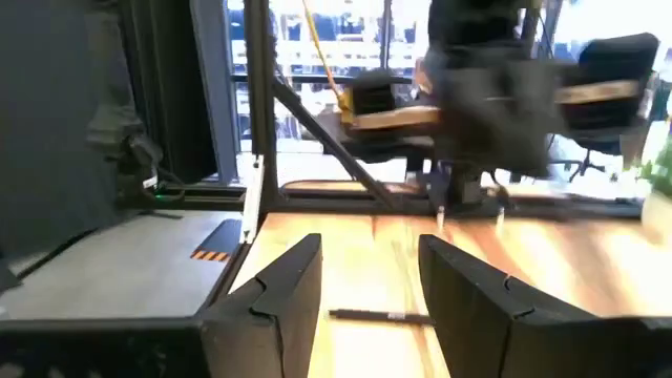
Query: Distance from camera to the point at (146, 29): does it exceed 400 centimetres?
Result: no
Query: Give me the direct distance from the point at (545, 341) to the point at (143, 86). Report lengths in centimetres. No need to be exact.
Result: 280 centimetres
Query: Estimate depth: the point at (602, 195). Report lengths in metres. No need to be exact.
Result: 0.67 metres
